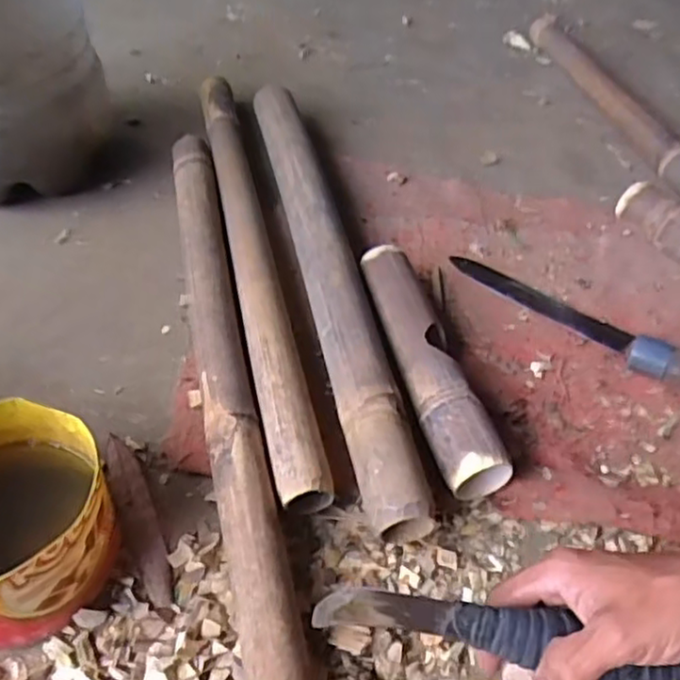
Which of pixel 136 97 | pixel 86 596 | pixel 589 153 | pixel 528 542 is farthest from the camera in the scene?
pixel 136 97

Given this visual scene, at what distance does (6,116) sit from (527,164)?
630 millimetres

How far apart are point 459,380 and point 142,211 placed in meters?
0.44

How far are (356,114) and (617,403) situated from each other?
1.799 feet

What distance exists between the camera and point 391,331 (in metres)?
0.64

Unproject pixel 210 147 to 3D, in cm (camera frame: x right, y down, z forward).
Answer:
(-15.9, -23.7, 83.5)

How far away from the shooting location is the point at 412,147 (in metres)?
0.90

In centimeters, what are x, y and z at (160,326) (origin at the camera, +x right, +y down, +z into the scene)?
(-18.1, -1.4, 68.5)

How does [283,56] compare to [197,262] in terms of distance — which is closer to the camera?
[197,262]

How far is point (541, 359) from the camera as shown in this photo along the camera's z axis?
67.8 centimetres

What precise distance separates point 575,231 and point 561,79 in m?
0.37

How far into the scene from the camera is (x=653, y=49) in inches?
42.73

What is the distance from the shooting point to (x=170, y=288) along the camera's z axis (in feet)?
2.36

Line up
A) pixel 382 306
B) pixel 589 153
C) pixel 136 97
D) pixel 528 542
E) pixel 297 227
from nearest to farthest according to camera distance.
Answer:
pixel 528 542
pixel 382 306
pixel 297 227
pixel 589 153
pixel 136 97

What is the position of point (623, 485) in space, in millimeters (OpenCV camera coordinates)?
(243, 125, 584)

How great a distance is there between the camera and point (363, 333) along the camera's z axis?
0.62m

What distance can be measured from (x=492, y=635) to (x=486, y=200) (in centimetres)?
59.4

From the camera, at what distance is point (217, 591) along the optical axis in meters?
0.52

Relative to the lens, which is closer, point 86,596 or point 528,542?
point 86,596

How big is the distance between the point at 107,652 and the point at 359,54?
94.2 centimetres

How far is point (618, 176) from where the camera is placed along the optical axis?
35.01 inches

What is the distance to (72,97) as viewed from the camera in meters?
0.75

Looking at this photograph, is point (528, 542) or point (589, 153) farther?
point (589, 153)
